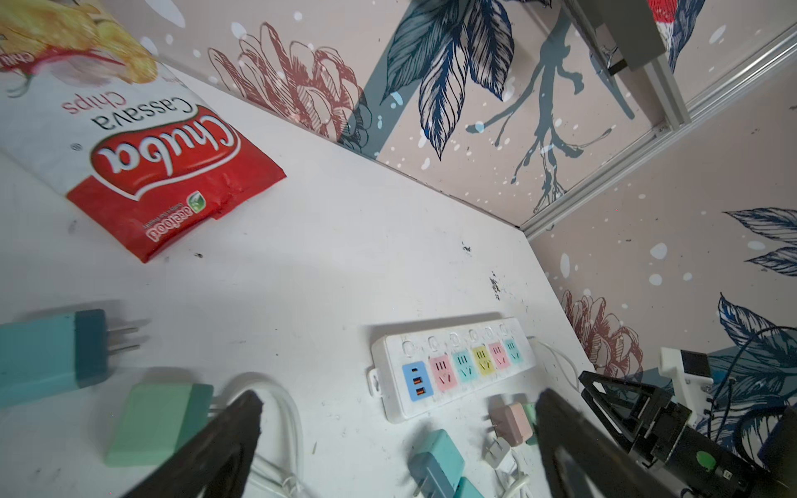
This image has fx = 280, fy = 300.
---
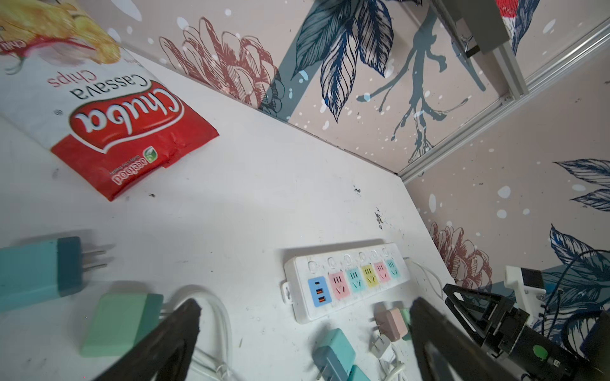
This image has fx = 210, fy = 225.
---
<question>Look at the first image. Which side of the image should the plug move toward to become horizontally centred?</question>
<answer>Right.</answer>
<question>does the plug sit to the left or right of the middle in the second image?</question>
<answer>Left.</answer>
